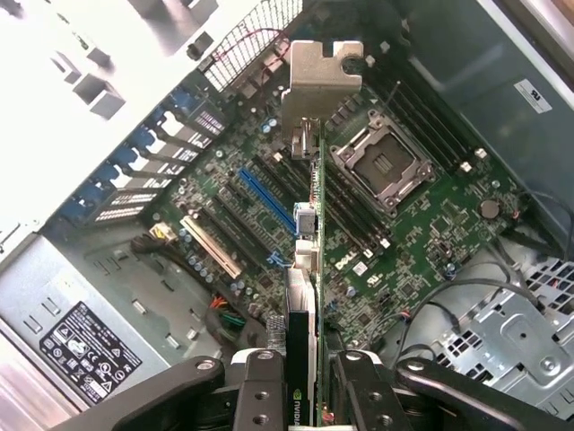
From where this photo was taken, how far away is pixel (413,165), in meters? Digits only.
0.375

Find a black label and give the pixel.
(91,345)

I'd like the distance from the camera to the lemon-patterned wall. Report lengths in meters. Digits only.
not in this picture

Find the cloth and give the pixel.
not in the image

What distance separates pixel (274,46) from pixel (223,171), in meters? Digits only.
0.137

